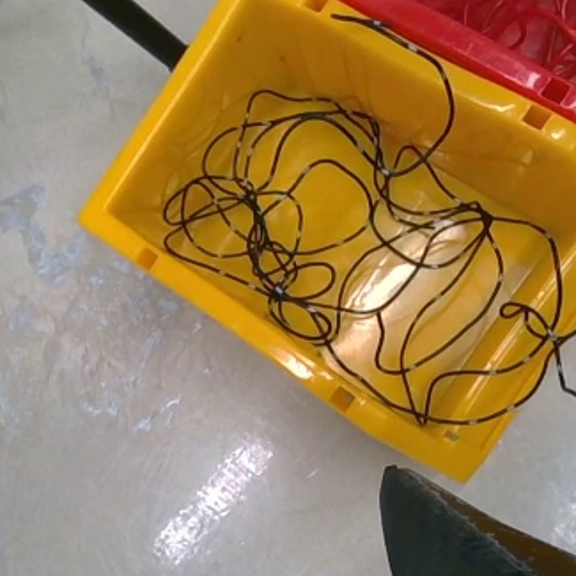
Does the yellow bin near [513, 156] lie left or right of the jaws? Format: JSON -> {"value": "right"}
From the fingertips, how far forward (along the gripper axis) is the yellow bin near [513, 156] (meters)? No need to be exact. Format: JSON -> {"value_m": 0.14}
